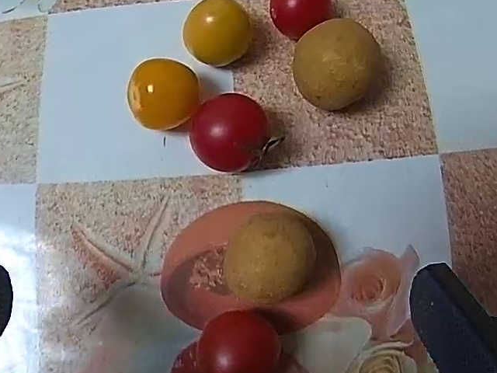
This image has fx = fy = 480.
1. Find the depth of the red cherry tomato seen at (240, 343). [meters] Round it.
Around 0.12 m
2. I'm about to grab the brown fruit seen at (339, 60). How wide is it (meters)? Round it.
Around 0.03 m
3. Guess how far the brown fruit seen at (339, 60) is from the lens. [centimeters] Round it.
Around 13 cm
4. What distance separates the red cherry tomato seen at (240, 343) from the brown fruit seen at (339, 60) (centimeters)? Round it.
Around 8 cm
